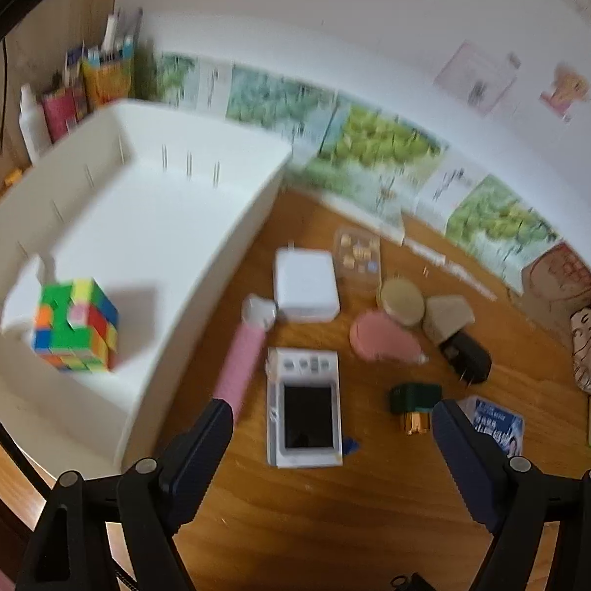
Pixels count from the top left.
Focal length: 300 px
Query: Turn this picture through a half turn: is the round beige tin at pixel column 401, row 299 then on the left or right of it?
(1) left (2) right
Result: (1)
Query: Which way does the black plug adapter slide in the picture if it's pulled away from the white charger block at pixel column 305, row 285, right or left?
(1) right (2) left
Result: (1)
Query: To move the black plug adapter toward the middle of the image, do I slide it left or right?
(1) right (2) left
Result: (2)
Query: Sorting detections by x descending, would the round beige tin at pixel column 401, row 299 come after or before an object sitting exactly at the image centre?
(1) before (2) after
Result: (1)
